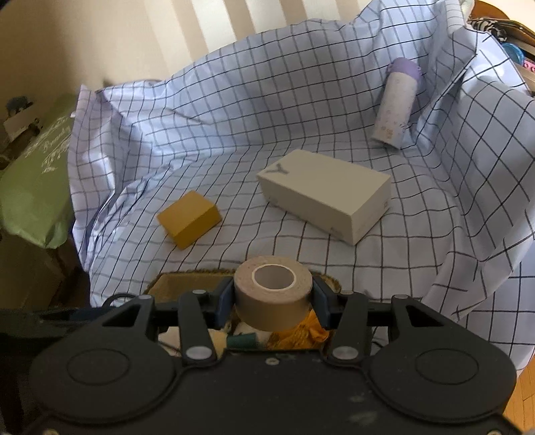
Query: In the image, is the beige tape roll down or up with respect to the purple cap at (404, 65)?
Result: down
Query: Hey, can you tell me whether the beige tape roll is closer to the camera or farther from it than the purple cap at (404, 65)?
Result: closer
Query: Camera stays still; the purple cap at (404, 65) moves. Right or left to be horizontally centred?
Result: left
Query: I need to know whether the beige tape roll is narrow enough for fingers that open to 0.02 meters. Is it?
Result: No
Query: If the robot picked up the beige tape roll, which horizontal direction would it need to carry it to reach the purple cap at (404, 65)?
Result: right
